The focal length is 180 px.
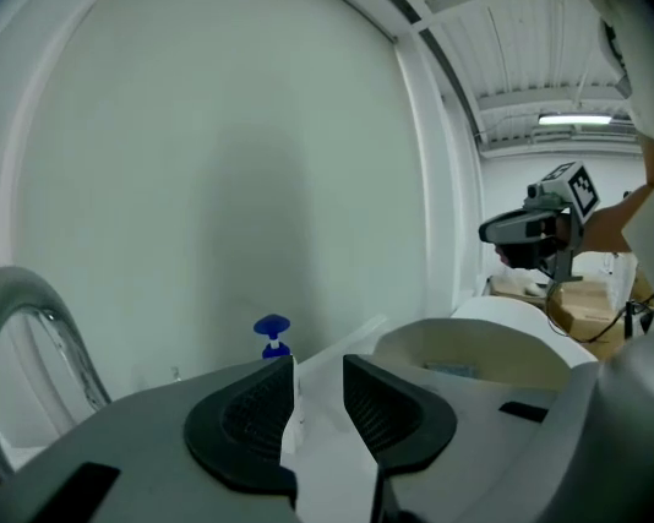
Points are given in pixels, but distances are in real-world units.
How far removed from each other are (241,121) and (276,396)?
1.501 feet

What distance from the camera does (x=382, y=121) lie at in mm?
690

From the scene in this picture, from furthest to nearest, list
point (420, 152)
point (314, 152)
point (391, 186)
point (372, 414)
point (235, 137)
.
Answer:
point (420, 152)
point (391, 186)
point (314, 152)
point (235, 137)
point (372, 414)

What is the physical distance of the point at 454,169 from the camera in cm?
99.7

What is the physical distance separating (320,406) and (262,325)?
0.599ft

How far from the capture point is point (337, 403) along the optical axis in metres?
0.25

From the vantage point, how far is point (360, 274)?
586mm

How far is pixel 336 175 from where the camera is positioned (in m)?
0.50

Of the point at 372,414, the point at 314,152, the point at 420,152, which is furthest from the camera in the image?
the point at 420,152

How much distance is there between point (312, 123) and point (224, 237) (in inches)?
15.27

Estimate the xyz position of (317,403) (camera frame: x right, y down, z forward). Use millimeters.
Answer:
(-11, 222, 245)

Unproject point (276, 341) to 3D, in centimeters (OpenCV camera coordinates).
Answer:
(-5.1, 8.1, 17.4)

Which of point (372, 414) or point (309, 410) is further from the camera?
point (309, 410)

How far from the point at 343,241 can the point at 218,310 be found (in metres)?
0.36

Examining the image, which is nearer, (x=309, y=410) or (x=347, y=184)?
(x=309, y=410)

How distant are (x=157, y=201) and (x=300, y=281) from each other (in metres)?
0.33

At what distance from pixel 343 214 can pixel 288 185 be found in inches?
7.39

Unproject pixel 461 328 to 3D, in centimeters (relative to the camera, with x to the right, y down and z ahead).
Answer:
(27.7, 13.6, 32.4)

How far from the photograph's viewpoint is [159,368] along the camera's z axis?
0.22 meters

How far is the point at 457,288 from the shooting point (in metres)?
1.07

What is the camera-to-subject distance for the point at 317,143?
1.484 ft

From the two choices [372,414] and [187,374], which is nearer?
[372,414]

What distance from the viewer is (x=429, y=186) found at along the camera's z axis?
99.1 cm
